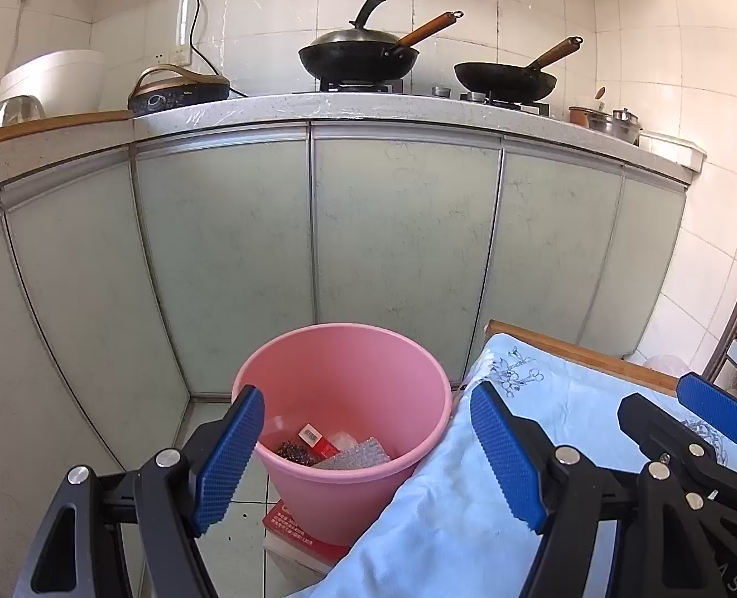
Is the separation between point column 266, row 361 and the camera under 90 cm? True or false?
true

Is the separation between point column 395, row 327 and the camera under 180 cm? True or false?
true

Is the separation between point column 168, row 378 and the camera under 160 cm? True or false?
true

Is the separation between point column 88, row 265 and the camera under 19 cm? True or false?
false

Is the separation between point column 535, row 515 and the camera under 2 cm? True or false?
false

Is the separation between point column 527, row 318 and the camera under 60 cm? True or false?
false

